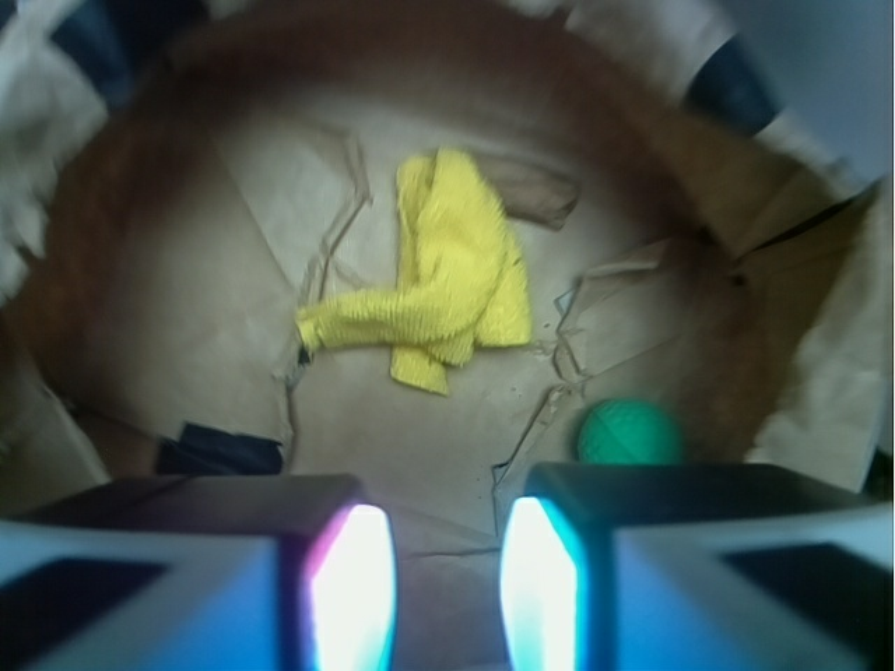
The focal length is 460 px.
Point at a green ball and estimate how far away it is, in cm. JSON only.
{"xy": [625, 432], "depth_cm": 18.4}
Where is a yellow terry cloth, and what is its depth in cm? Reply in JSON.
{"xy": [457, 299], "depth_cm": 15.3}
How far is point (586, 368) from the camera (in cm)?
19.8
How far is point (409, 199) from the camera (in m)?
0.18
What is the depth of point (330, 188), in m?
0.19
